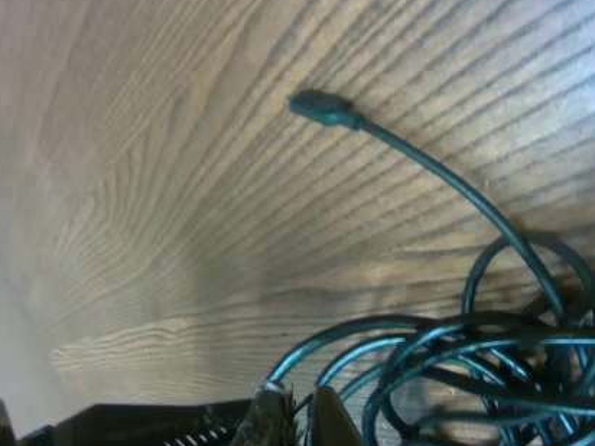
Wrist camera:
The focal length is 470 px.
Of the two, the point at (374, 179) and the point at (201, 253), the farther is the point at (201, 253).
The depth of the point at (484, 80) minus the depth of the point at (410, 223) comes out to -1.4 inches.
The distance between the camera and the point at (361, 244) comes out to 8.0 inches.
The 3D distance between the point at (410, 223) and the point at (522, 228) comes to 1.7 inches.
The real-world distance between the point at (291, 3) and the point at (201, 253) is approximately 6.6 inches.
